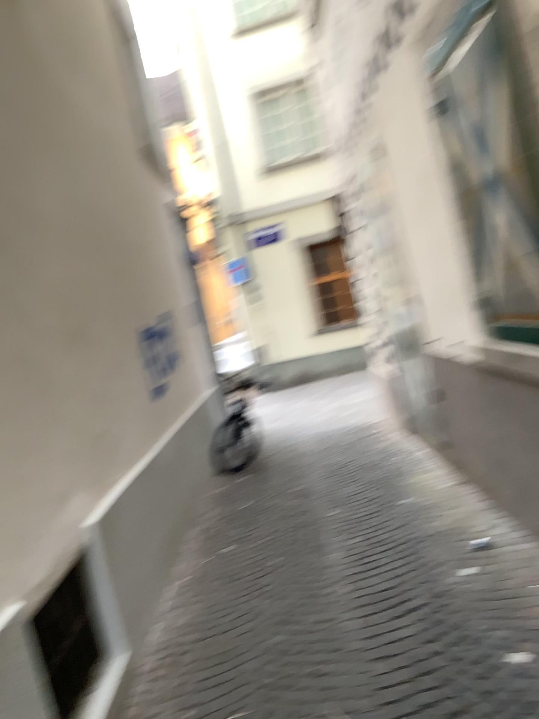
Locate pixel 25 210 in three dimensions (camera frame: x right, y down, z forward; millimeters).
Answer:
(-1112, -665, 2736)

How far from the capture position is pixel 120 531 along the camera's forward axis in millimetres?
2865

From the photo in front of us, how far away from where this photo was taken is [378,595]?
304 centimetres

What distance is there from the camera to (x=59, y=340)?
9.05 feet

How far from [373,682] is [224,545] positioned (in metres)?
1.87

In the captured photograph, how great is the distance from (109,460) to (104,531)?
51 centimetres

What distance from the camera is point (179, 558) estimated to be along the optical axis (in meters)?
3.94

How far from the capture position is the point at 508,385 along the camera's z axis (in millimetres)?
3242

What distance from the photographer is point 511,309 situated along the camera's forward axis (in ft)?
9.45

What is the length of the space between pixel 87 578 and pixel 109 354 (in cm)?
145

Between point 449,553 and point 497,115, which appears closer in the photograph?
point 497,115

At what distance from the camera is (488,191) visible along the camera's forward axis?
2.81 m

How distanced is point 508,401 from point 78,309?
2340 mm

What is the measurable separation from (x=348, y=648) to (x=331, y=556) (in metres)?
1.02

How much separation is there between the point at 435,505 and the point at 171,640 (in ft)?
6.51

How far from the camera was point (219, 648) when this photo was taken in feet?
9.22

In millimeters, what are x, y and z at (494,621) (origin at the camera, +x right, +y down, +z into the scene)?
(950, 1118, 2564)

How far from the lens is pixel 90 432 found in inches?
114

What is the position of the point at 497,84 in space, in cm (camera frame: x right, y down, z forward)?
(94, -113, 250)
